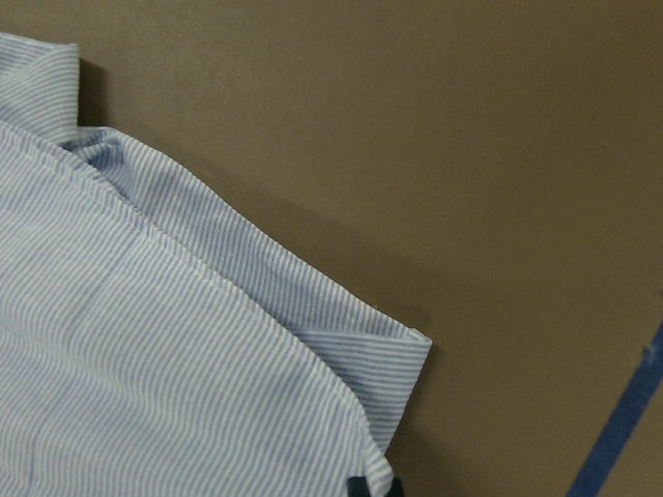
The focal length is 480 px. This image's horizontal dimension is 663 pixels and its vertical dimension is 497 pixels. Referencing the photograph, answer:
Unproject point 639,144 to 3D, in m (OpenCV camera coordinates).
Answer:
(0.125, -0.042, 0.195)

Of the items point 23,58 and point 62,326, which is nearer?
point 62,326

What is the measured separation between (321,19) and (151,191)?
0.110 metres

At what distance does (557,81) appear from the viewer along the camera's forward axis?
0.201 metres

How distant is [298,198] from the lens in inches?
8.45

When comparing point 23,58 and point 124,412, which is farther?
point 23,58

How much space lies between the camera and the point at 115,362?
19.5cm

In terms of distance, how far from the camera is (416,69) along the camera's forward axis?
210 mm

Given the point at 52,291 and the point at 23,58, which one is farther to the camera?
the point at 23,58

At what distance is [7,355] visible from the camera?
0.715ft

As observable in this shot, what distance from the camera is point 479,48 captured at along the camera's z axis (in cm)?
20.7

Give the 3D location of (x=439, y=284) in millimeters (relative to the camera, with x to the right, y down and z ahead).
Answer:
(46, 16, 204)

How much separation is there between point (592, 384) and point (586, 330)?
0.022 meters

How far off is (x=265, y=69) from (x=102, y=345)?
14.0cm

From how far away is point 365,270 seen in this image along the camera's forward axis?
20.9cm

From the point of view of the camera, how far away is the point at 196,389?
0.615ft

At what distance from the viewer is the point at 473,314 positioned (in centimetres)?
20.1

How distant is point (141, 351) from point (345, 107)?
135mm

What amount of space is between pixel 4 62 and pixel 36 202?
79mm

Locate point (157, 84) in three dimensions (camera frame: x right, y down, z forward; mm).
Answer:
(-83, -78, 228)

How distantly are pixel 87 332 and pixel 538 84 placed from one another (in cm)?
21.5
